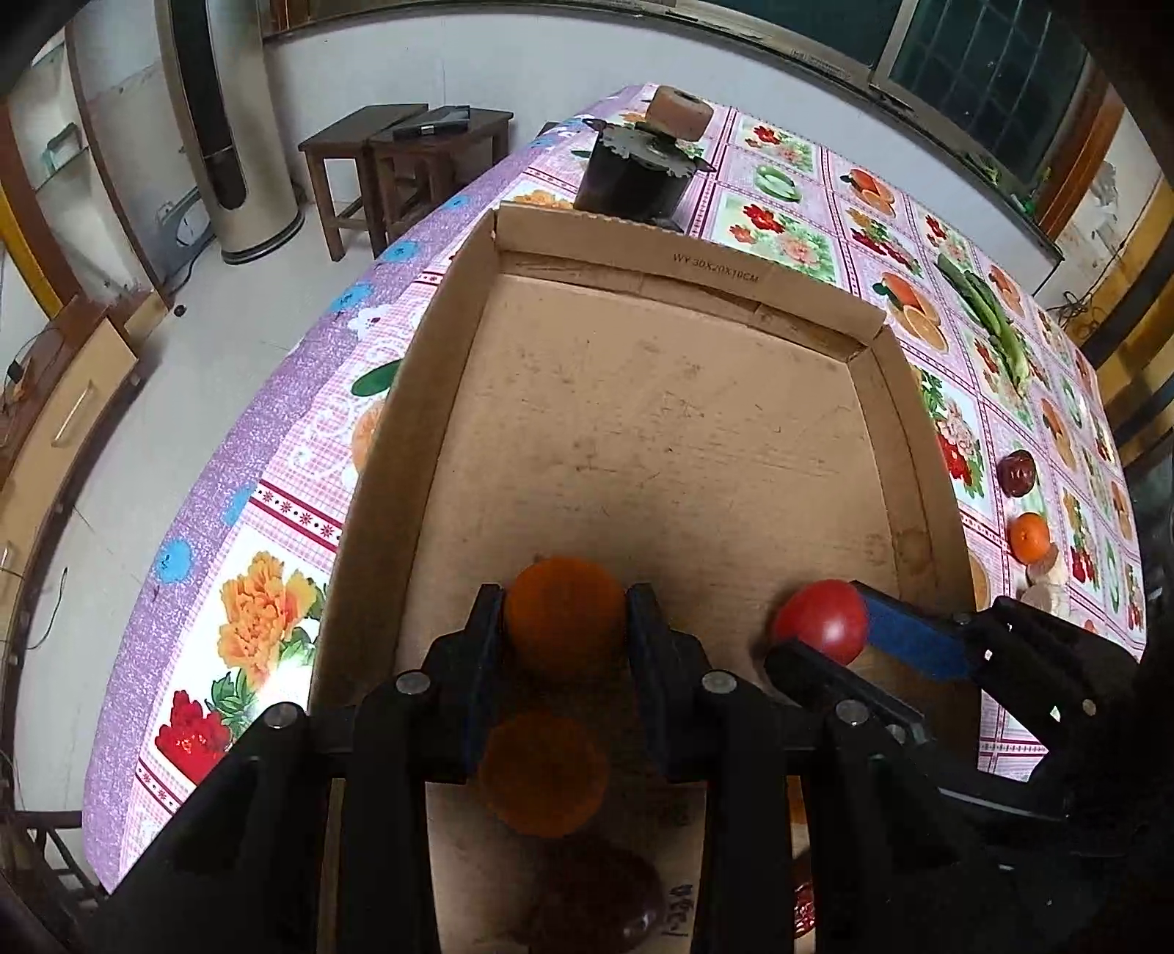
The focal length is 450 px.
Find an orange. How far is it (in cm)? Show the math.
Location: (564, 613)
Edges: (505, 619), (624, 619)
Size in pixels = 624 − 505 = 119 px
Physical size ≈ 2.9 cm
Depth = focal length × physical size ÷ size in pixels = 450 × 2.9 ÷ 119 = 11.0 cm
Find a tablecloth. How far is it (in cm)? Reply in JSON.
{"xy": [243, 558], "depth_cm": 12.5}
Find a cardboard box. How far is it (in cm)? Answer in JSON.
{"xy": [660, 410], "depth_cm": 17.0}
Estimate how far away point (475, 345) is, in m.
0.173
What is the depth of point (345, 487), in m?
0.142
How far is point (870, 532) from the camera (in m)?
0.162
